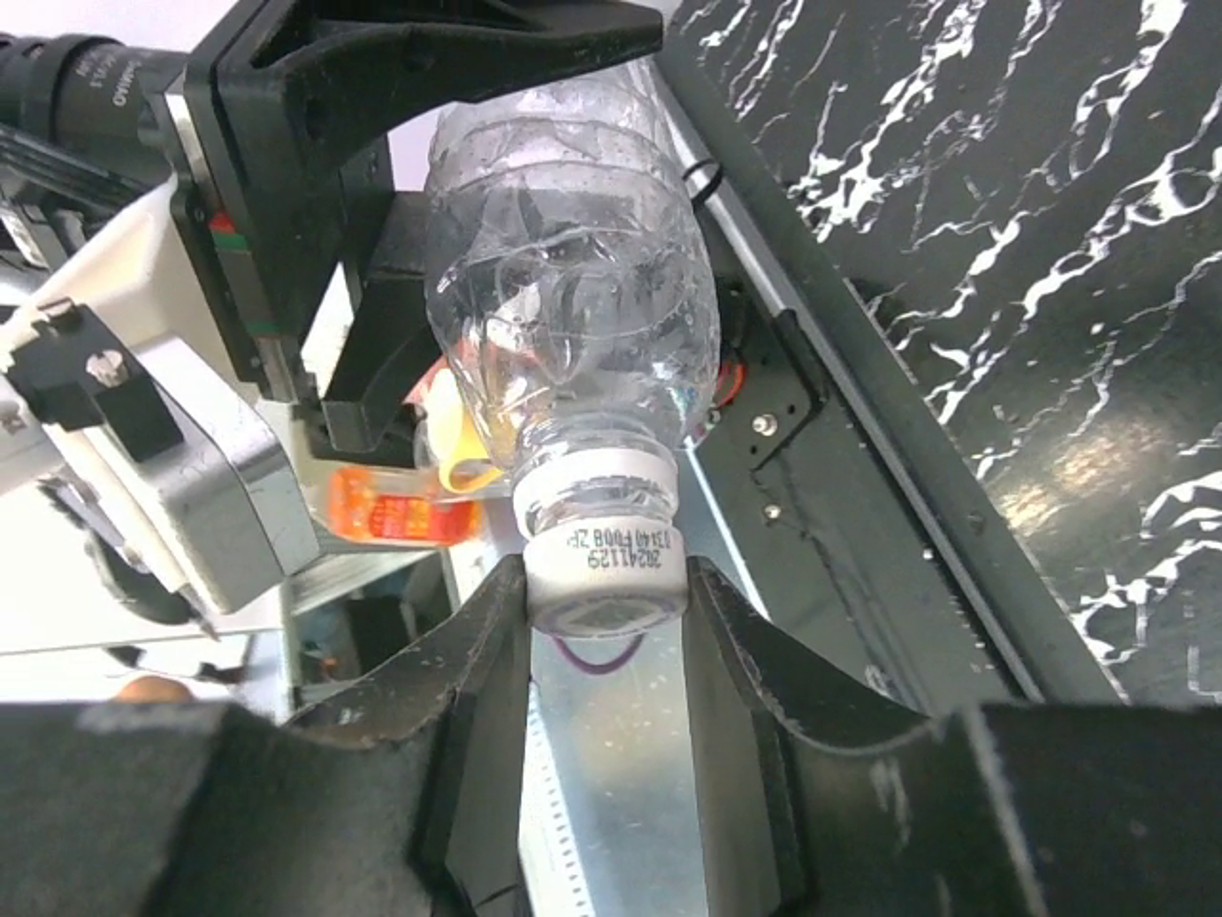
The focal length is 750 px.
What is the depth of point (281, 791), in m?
0.045
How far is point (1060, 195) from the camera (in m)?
0.329
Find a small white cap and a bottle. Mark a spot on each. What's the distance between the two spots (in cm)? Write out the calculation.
Small white cap: pixel (604, 577), depth: about 12.4 cm
Bottle: pixel (566, 262), depth: about 14.6 cm
Offset across the image: about 5.9 cm
Depth offset = 14.6 - 12.4 = 2.2 cm
Distance = sqrt(offset across the image^2 + depth offset^2) = sqrt(5.9^2 + 2.2^2) = 6.3 cm
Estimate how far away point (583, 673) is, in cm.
66.6
